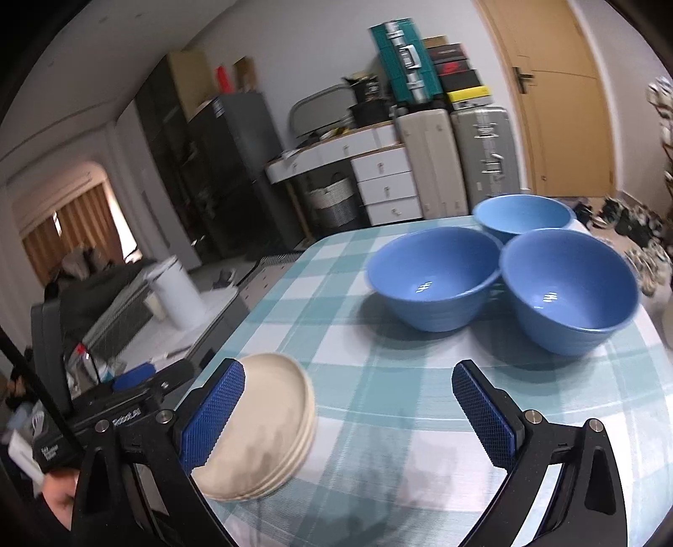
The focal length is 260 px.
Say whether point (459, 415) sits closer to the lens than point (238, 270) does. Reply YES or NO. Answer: YES.
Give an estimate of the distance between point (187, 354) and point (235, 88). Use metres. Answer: 2.31m.
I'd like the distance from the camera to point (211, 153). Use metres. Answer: 1.68m.
